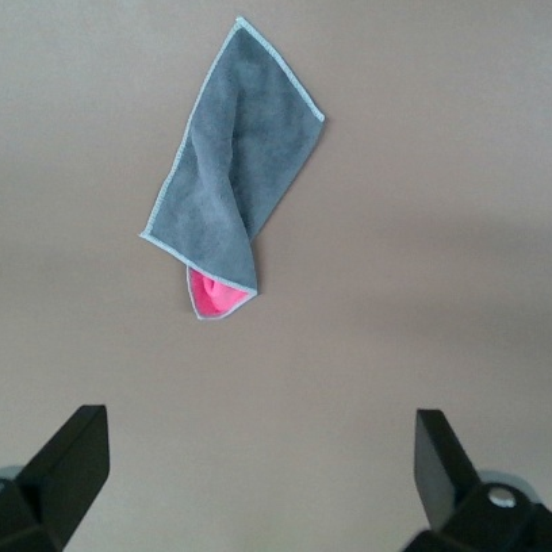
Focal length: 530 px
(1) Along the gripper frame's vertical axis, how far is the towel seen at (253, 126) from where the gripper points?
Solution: up: 11.8 centimeters
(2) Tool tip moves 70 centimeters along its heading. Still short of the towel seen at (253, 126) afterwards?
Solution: no
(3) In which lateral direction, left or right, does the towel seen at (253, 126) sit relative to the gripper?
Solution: left
